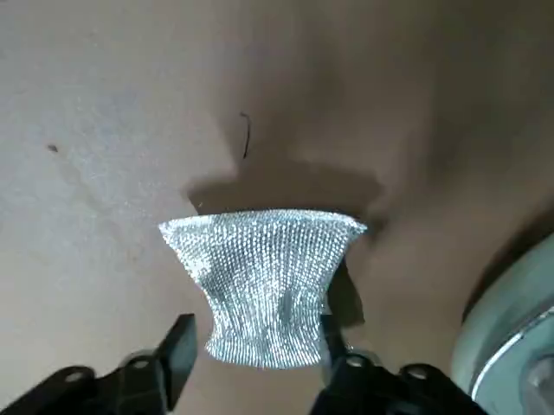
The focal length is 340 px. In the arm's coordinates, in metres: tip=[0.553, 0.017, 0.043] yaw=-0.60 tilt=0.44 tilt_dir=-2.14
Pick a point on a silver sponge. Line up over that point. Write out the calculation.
Silver sponge: pixel (269, 286)
Where the gripper would land: (260, 300)
Offset right in the picture ≈ 0.005 m
Offset up in the picture ≈ 0.009 m
Picture right, in the arm's axes = (cos(yaw), sin(yaw)) = (cos(-0.60), sin(-0.60)) = (0.825, -0.565)
Picture up, in the arm's axes = (-sin(yaw), cos(yaw)) = (0.565, 0.825)
Move = offset right × picture right + offset up × picture up = 0.005 × (0.825, -0.565) + 0.009 × (0.565, 0.825) = (0.009, 0.005) m
Goal = tip + move = (0.553, 0.017) + (0.009, 0.005) = (0.562, 0.022) m
Length of the move = √(0.009² + 0.005²) = 0.010 m
Already lined up (within 0.02 m)? 0.010 < 0.02, so yes
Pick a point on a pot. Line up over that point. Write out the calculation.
Pot: pixel (519, 338)
Where the gripper would land: (260, 300)
Offset right in the picture ≈ 0.109 m
Offset up in the picture ≈ 0.008 m (measured in the arm's xy plane; from this camera angle, the point appears below the landing spot)
Picture right, in the arm's axes = (cos(yaw), sin(yaw)) = (cos(-0.60), sin(-0.60)) = (0.825, -0.565)
Picture up, in the arm's axes = (-sin(yaw), cos(yaw)) = (0.565, 0.825)
Move = offset right × picture right + offset up × picture up = 0.109 × (0.825, -0.565) + 0.008 × (0.565, 0.825) = (0.094, -0.055) m
Goal = tip + move = (0.553, 0.017) + (0.094, -0.055) = (0.647, -0.038) m
Length of the move = √(0.094² + (-0.055)²) = 0.109 m
Already lined up (within 0.02 m)? 0.109 ≥ 0.02, so no
